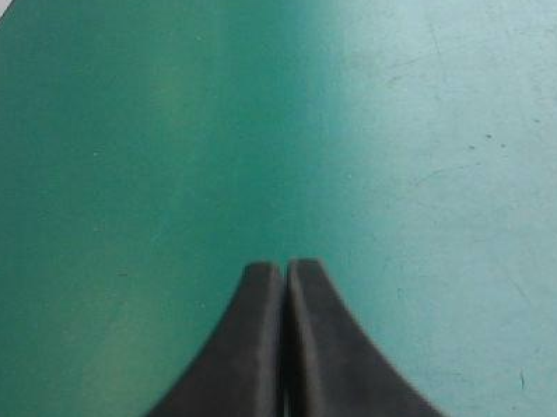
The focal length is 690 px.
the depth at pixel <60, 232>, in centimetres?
Estimated at 39.3 cm.
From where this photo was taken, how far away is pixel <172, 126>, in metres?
Estimated at 0.444 m.
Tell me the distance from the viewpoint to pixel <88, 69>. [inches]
20.0 in.
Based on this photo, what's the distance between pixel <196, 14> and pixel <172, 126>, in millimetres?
Best guess: 140 mm.
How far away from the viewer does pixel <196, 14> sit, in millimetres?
Pixel <196, 14> sits about 540 mm away.
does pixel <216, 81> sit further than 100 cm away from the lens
nope
